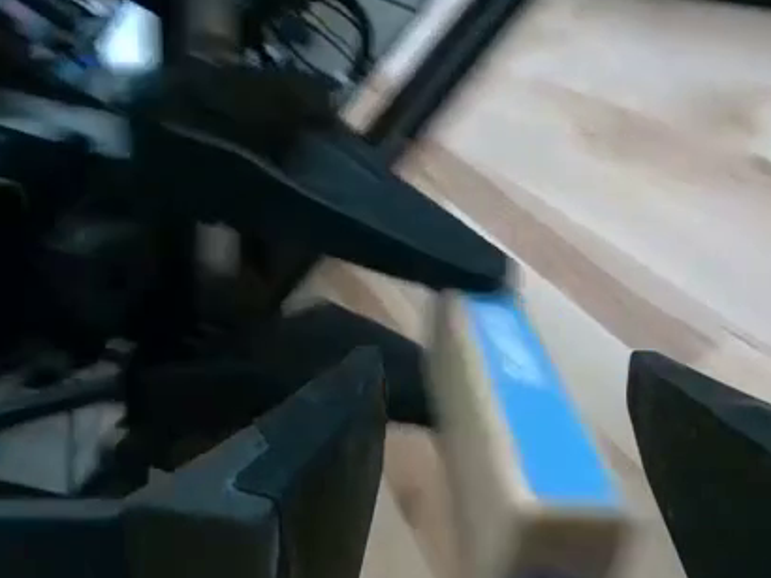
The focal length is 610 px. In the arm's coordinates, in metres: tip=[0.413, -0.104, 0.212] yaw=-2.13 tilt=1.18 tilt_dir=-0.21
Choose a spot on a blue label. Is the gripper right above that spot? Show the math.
Blue label: pixel (525, 420)
Where the gripper would land: (511, 372)
Offset right in the image ~ 0.010 m
Offset up in the image ~ -0.017 m
Image right, in the arm's axes = (cos(yaw), sin(yaw)) = (cos(-2.13), sin(-2.13)) = (-0.531, -0.848)
Image up, in the arm's axes = (-sin(yaw), cos(yaw)) = (0.848, -0.531)
Move = offset right * image right + offset up * image up = 0.010 * (-0.531, -0.848) + (-0.017) * (0.848, -0.531) = (-0.020, 0.001) m
Goal = tip + move = (0.413, -0.104) + (-0.020, 0.001) = (0.393, -0.103) m
Distance to move = sqrt((-0.020)**2 + 0.001**2) = 0.02002 m
Lined up (within 0.02 m)? 0.02002 >= 0.02, so no
